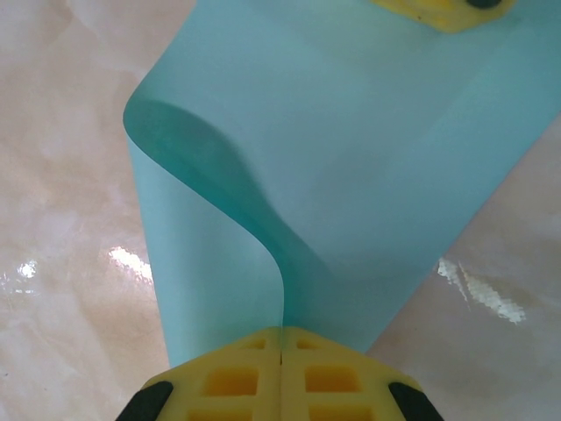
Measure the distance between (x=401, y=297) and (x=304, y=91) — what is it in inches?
2.51

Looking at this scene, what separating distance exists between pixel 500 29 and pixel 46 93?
132mm

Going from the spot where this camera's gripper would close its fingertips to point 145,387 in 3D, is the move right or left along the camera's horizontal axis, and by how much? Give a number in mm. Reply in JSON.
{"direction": "left", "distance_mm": 25}

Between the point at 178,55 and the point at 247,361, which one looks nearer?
the point at 247,361

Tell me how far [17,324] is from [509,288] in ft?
0.51

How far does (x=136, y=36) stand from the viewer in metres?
0.10

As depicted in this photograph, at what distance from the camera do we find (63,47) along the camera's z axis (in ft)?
0.35

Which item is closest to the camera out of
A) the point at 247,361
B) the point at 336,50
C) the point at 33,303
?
the point at 247,361

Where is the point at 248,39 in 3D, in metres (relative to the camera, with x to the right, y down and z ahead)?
(-0.009, -0.049, 0.097)

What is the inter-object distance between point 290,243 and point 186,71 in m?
0.06

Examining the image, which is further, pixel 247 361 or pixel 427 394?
pixel 427 394

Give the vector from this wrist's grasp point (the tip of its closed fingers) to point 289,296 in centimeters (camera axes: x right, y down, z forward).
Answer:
(0.2, -1.1, 0.7)

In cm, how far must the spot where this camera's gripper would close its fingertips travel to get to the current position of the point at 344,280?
2.4

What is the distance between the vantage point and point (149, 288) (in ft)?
0.36

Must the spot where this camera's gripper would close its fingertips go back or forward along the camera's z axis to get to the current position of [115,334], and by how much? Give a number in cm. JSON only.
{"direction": "forward", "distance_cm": 1.9}

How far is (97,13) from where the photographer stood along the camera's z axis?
103 mm

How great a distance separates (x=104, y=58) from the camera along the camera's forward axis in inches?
4.11

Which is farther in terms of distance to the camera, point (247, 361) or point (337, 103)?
point (337, 103)

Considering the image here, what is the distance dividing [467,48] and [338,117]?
0.120 feet

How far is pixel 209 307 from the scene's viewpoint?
0.10 meters

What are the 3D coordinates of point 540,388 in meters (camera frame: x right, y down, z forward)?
(0.070, 0.047, 0.093)

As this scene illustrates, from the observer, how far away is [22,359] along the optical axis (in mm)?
120

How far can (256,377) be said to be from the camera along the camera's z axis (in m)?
0.07

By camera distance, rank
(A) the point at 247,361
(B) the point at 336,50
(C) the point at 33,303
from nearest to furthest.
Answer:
(A) the point at 247,361
(B) the point at 336,50
(C) the point at 33,303

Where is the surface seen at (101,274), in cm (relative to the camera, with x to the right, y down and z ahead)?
(-5.8, 1.9, 11.1)

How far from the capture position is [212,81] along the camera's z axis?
0.10 meters

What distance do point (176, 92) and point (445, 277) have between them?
0.09 metres
